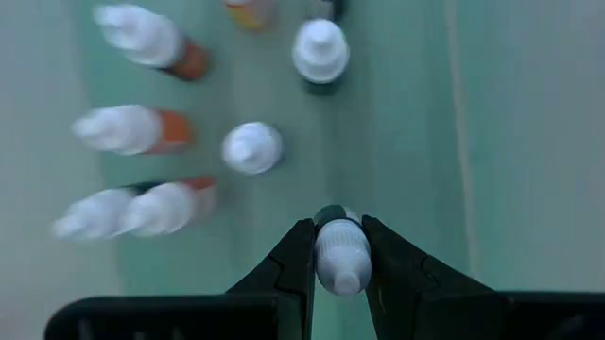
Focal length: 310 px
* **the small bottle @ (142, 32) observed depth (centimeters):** 9.6
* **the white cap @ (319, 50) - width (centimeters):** 1.8
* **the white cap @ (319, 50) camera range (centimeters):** 9.3
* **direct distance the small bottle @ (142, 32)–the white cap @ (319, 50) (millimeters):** 57
